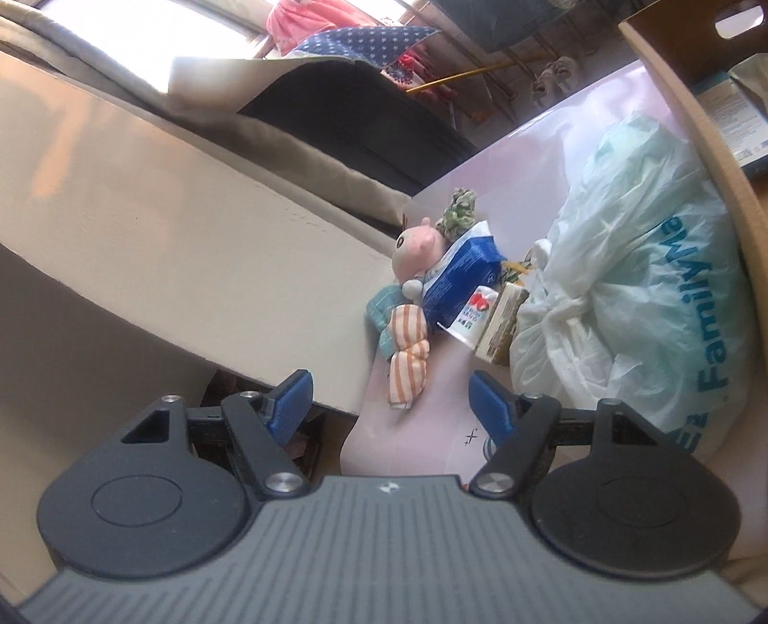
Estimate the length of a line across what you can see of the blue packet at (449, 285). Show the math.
Physical size: about 12.2 cm
Opposite edges: (423, 309), (495, 245)
Apparent size = sqrt((495 - 423)^2 + (309 - 245)^2) = 96 px
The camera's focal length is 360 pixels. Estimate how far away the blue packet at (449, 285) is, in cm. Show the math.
Depth = focal length * physical size / apparent size = 360 * 12.2 / 96 = 45.8 cm
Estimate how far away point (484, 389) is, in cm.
10.5
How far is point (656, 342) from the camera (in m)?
0.162
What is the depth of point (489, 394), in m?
0.101
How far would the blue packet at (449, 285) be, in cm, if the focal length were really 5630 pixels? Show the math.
Depth = focal length * physical size / apparent size = 5630 * 12.2 / 96 = 715.5 cm
